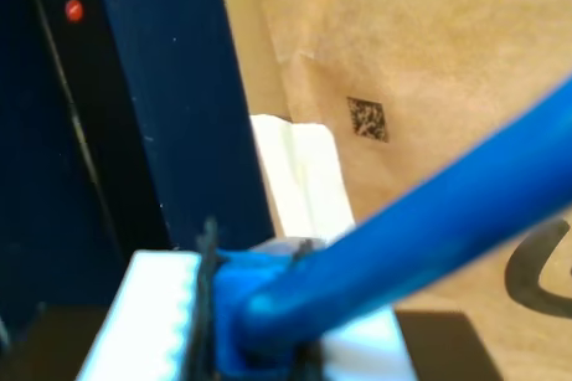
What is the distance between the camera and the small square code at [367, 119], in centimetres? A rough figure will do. Close to 33 cm.
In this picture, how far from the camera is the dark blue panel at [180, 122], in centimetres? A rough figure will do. The dark blue panel at [180, 122] sits about 45 cm away.
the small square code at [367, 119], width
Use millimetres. The small square code at [367, 119]: about 16 mm.
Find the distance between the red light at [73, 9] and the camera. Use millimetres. The camera is 428 mm from the red light at [73, 9].
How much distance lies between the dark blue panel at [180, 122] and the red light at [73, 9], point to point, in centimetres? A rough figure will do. 8 cm or so.
